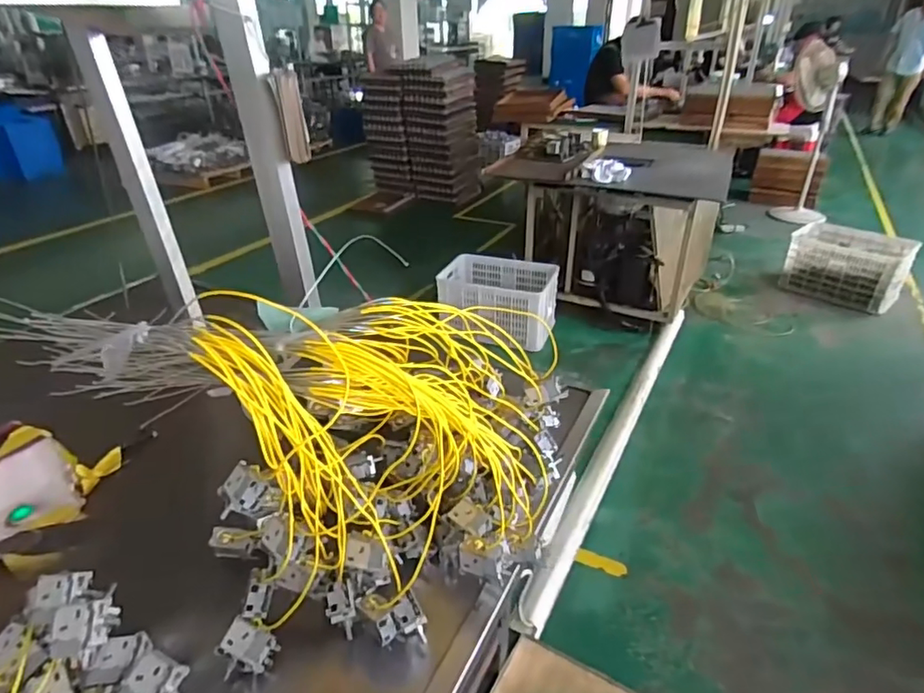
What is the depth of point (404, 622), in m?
0.561
